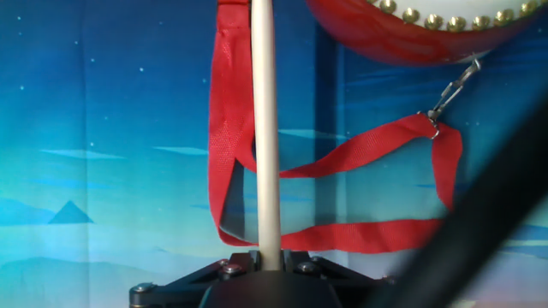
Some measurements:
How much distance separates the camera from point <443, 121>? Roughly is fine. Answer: ~12in
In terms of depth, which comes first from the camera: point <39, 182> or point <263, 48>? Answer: point <263, 48>
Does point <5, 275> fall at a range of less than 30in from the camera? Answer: yes
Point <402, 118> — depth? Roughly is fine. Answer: ~12in
